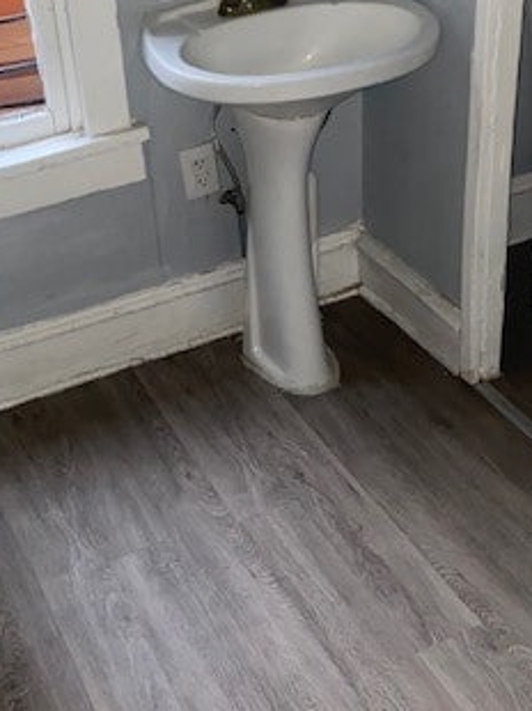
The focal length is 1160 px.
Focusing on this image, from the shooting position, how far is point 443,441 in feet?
7.46

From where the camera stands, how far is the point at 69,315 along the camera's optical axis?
2397 mm

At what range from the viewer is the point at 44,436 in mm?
2338

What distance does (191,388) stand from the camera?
2.44 m

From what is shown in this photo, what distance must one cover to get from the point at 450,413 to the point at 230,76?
0.82m

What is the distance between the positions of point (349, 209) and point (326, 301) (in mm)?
217

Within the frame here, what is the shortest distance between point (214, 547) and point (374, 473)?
1.12 ft

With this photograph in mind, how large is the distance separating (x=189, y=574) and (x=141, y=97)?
904mm

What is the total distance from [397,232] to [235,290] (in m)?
0.37

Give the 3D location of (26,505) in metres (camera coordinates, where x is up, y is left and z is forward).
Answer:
(-0.28, 0.45, 2.18)

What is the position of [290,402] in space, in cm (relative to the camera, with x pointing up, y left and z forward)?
(-9, -5, 239)

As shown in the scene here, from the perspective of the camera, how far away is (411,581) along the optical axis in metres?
2.00

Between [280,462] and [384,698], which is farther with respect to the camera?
[280,462]

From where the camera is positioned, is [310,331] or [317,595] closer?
[317,595]

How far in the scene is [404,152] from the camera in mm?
2398

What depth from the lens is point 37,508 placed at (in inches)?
85.6

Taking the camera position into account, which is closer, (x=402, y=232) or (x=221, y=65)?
(x=221, y=65)

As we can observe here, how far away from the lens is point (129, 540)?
82.7 inches

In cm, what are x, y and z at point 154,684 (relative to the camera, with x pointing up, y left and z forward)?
(-51, 18, 186)

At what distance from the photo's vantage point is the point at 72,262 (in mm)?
2345

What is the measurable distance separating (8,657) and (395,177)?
1241 millimetres
